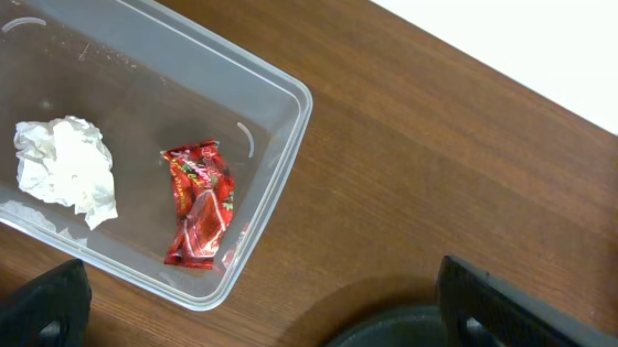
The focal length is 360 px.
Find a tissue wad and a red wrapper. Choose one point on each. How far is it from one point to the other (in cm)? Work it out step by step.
Tissue wad: pixel (64, 176), depth ≈ 29.5 cm
Red wrapper: pixel (202, 179), depth ≈ 32.2 cm
Gap across the image ≈ 11.0 cm
Depth gap = 32.2 − 29.5 = 2.7 cm
Straight-line distance = √(gap across the image² + depth gap²) = √(11.0² + 2.7²) = 11.3 cm
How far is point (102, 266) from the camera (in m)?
0.25
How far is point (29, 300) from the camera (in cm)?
7.2
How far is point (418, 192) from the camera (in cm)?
39.8
